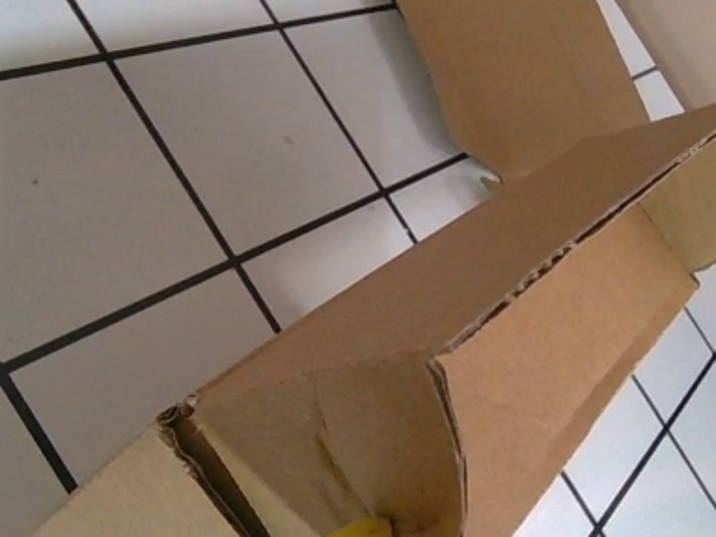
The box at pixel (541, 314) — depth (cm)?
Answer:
15.8 cm
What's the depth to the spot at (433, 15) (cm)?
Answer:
45.5 cm
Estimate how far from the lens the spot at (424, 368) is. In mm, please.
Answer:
74 mm
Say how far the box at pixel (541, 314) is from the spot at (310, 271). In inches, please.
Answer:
7.0 in
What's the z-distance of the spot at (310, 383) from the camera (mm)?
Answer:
88 mm
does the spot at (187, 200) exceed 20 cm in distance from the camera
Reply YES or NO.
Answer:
YES
